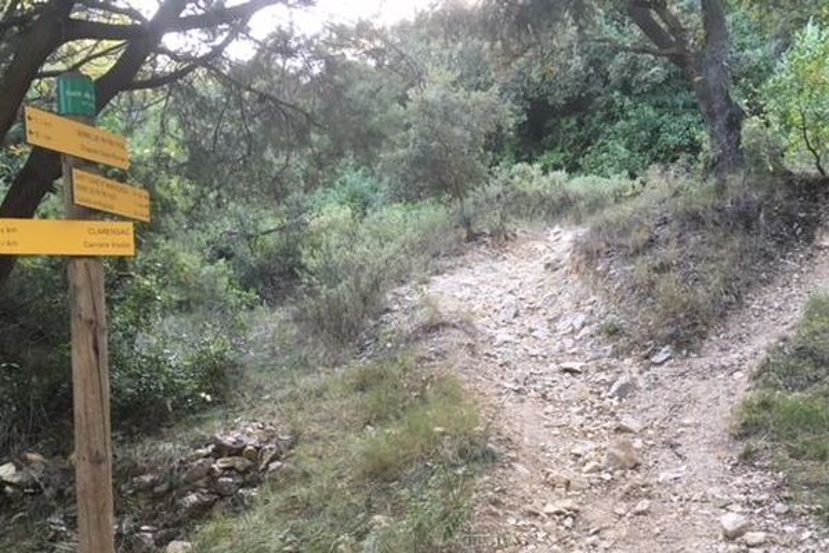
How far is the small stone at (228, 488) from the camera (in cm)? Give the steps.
Edge pixels: (213, 486), (239, 486)
Actual span: about 19.1 cm
Span in the image = 239 - 213 = 26 px
Focal length: about 730 px
Distance from the camera = focal length * actual span / span in the image = 730 * 19.1 / 26 = 536.3 cm
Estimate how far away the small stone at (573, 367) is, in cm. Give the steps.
Edge pixels: (558, 367), (584, 368)
Actual span: about 22.8 cm
Span in the image = sqrt((584 - 558)^2 + (368 - 367)^2) = 26 px
Distance from the camera = focal length * actual span / span in the image = 730 * 22.8 / 26 = 640.2 cm
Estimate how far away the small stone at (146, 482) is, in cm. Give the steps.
Edge pixels: (131, 484), (158, 479)
Actual span: about 20.3 cm
Span in the image = sqrt((158 - 131)^2 + (484 - 479)^2) = 27 px
Distance from the camera = focal length * actual span / span in the image = 730 * 20.3 / 27 = 548.9 cm
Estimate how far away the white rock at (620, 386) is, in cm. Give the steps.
Edge pixels: (631, 376), (612, 398)
Actual span: about 22.9 cm
Span in the image = sqrt((631 - 612)^2 + (398 - 376)^2) = 29 px
Distance from the camera = focal length * actual span / span in the image = 730 * 22.9 / 29 = 576.4 cm
